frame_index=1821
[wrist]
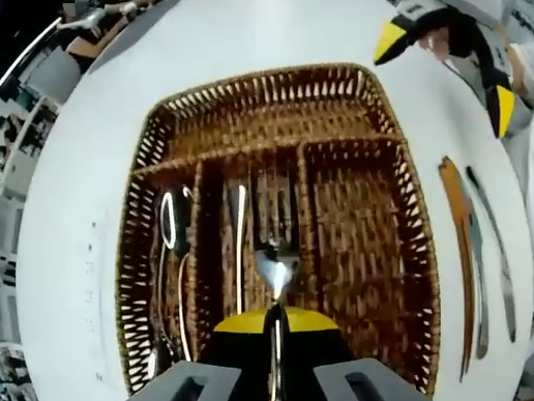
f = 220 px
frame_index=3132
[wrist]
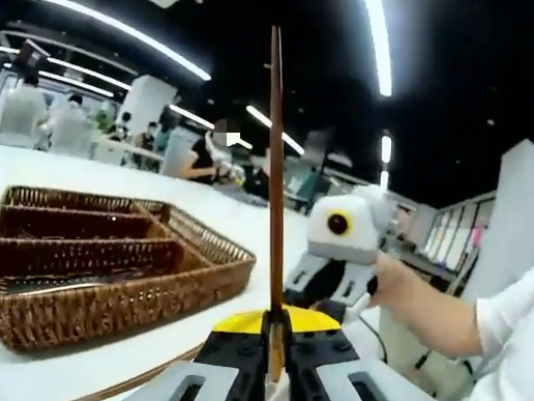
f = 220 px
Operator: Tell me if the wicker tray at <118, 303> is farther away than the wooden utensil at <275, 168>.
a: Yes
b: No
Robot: a
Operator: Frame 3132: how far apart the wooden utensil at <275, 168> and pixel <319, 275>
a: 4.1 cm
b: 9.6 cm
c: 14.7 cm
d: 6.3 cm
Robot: c
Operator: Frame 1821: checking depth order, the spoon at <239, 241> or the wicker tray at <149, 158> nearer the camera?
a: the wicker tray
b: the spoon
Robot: b
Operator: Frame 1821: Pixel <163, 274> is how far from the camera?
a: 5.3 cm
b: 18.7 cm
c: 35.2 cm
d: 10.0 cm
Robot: b
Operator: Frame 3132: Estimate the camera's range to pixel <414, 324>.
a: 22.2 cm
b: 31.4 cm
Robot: a
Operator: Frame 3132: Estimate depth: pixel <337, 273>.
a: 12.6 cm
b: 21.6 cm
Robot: b
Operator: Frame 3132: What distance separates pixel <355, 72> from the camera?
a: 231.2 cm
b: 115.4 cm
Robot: a
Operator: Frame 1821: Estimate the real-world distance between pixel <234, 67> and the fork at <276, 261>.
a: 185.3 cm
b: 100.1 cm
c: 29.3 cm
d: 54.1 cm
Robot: c
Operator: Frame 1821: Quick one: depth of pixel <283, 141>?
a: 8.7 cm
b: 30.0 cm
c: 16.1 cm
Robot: c
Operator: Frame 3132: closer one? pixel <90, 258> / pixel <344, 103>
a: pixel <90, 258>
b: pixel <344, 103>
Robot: a
